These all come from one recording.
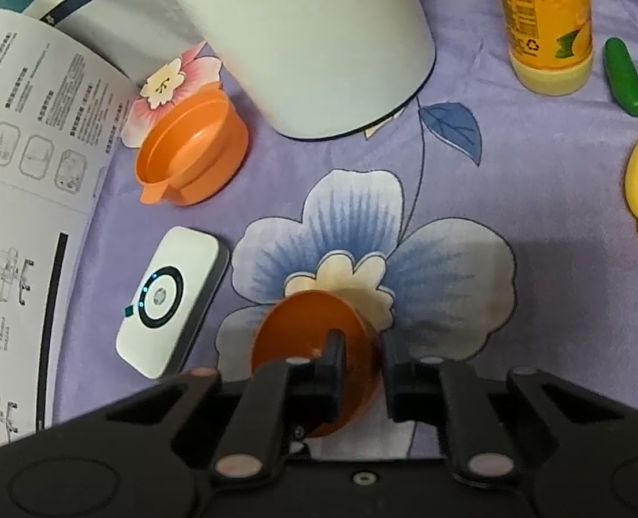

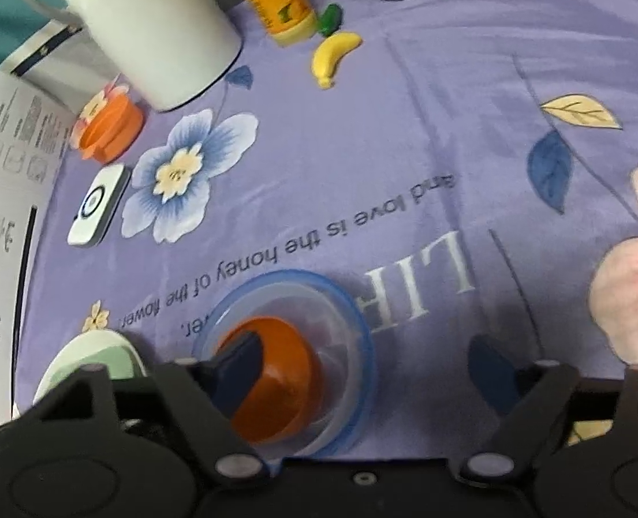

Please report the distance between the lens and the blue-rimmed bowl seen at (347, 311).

19.7 cm

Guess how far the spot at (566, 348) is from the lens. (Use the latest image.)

17.1 cm

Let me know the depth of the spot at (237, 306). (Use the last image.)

22.5 cm

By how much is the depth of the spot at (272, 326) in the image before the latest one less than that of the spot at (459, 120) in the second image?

9.1 cm

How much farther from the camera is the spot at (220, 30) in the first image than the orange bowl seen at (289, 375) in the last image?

3.4 cm

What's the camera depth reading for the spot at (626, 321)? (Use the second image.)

16.1 cm

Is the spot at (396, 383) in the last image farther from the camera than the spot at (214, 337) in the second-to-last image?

No

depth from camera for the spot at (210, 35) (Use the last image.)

42.9 cm

